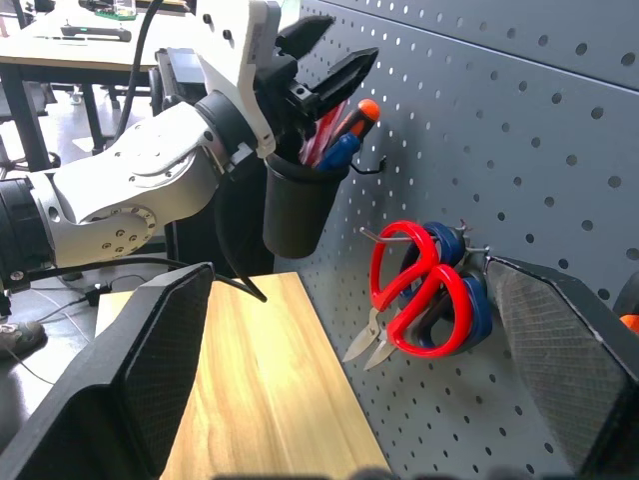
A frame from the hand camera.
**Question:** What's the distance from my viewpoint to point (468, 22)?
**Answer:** around 249 millimeters

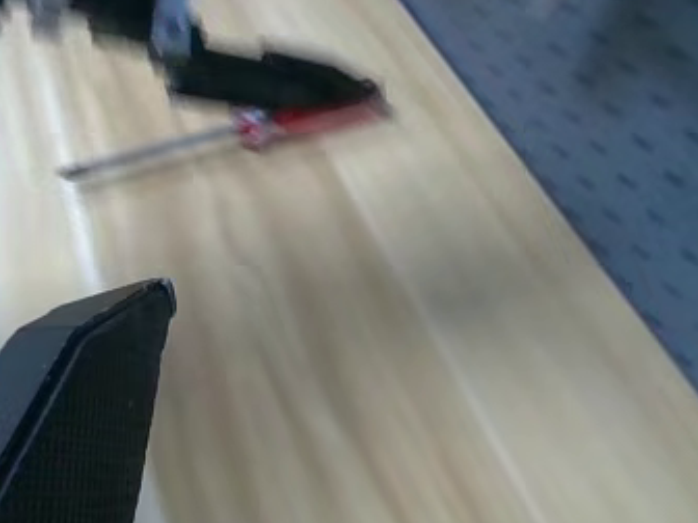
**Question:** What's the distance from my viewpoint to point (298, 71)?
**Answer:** around 274 millimeters

